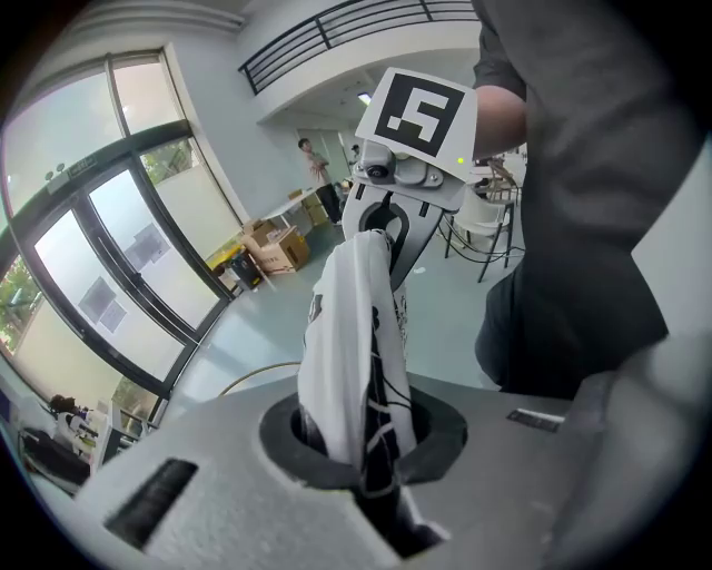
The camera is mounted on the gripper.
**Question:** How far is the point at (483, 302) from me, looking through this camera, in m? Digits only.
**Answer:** 1.015

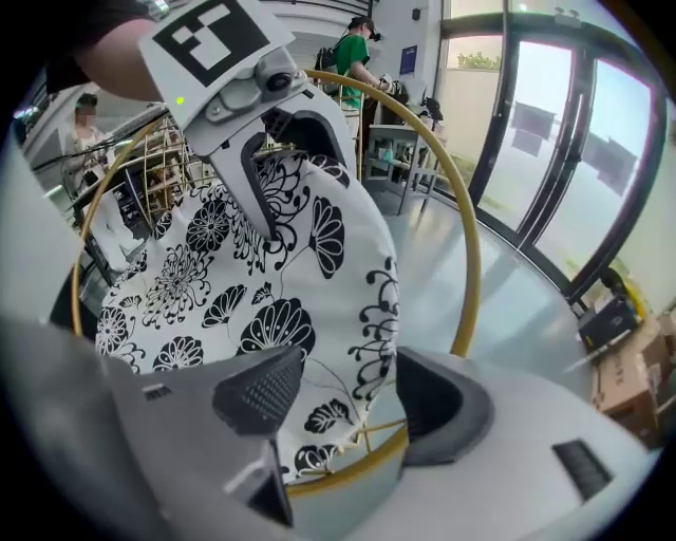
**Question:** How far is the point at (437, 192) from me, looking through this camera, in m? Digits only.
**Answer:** 1.848

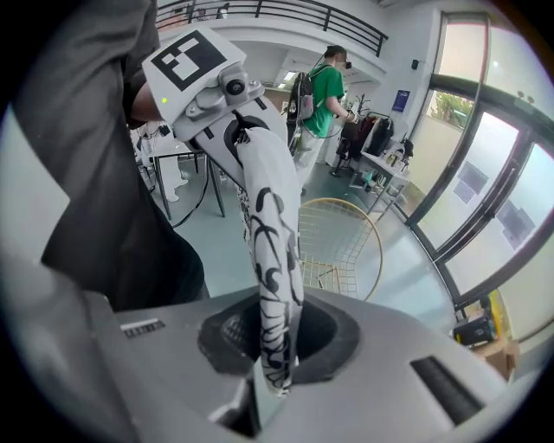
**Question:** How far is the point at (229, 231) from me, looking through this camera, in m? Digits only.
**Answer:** 1.197

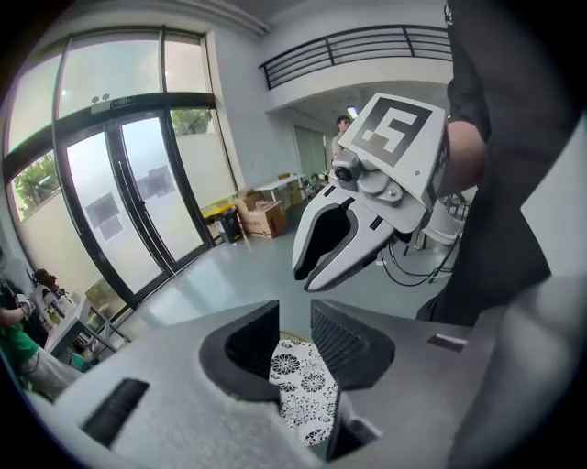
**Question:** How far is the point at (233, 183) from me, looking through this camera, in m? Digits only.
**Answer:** 2.331

